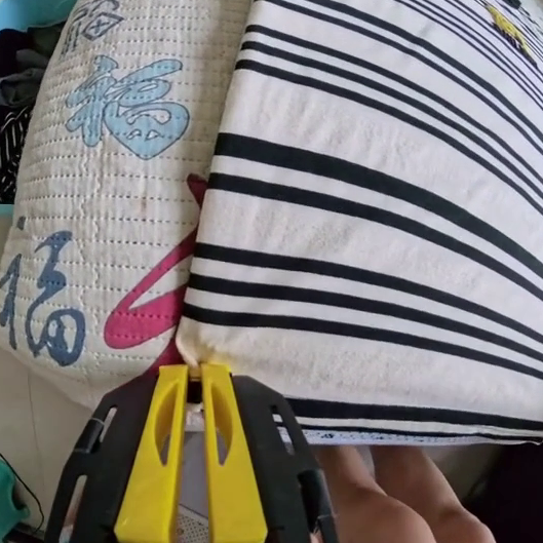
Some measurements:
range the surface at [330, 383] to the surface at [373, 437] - 2.6in
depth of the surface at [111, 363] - 5.9in
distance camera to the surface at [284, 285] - 6.3in
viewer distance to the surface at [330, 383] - 6.5in
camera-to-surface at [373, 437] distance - 7.1in
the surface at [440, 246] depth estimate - 7.4in
